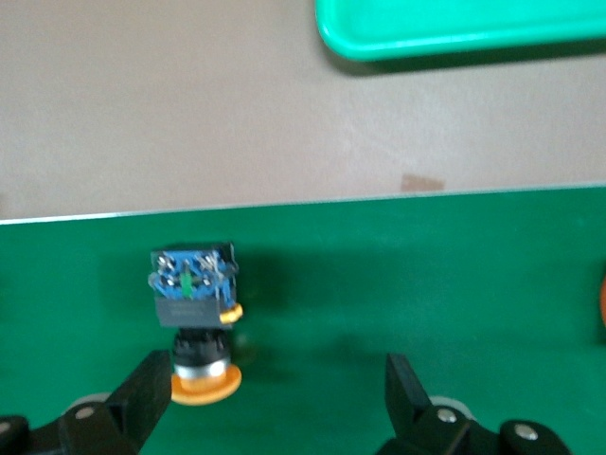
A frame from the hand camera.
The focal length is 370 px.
The lateral move that lines the hand up with the yellow button at (200,327) is 4.3 centimetres left.
Looking down the gripper's axis, the fingertips are behind the yellow button at (200,327) by 2.6 centimetres.
